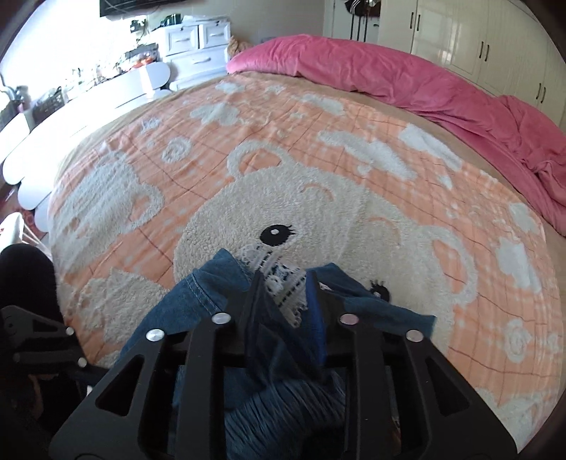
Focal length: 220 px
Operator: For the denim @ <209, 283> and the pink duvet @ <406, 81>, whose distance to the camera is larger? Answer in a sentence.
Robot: Of the pair the denim @ <209, 283> and the pink duvet @ <406, 81>, the one farther out is the pink duvet.
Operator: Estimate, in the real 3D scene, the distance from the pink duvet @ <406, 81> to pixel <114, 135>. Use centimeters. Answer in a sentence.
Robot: As the crow flies, the pink duvet @ <406, 81> to pixel <114, 135> is 82.6 centimetres.
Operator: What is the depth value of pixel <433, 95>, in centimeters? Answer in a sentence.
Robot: Pixel <433, 95> has a depth from the camera of 45.6 centimetres.
